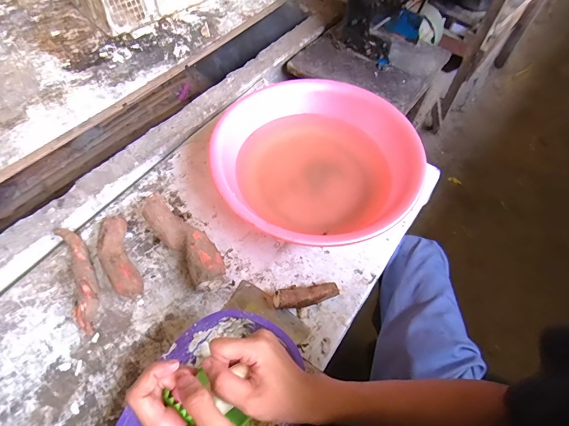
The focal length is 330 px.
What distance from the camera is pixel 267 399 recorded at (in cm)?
31.1

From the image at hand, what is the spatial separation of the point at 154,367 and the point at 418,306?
0.480 m

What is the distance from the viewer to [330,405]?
1.113ft

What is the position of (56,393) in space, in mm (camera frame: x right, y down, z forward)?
(-363, 287, 517)

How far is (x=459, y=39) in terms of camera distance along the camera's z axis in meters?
1.264

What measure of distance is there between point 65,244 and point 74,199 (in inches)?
4.05

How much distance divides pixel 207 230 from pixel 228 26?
676 millimetres

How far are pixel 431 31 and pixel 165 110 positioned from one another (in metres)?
1.288

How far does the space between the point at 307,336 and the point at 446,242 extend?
43.97 inches

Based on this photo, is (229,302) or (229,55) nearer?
(229,302)

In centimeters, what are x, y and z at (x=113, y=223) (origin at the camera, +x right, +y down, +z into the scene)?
(-33.0, 2.1, 62.8)

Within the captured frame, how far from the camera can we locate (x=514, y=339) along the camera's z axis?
105.3 cm

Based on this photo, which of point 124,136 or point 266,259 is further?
point 124,136

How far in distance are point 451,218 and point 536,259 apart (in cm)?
38.5

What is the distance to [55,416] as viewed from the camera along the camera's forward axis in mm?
502

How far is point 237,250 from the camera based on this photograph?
2.138 ft

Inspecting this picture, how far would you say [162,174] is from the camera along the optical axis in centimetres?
74.4

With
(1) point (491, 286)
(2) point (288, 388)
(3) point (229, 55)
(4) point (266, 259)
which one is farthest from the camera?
(3) point (229, 55)

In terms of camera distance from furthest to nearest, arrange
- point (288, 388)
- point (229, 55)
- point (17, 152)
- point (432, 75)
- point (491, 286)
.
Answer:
1. point (229, 55)
2. point (491, 286)
3. point (432, 75)
4. point (17, 152)
5. point (288, 388)

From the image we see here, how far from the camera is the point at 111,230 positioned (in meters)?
0.620

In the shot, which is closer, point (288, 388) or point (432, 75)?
point (288, 388)

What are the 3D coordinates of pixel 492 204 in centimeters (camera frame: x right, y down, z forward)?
(93.7, -3.9, 146.6)

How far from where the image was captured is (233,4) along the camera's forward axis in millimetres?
1063
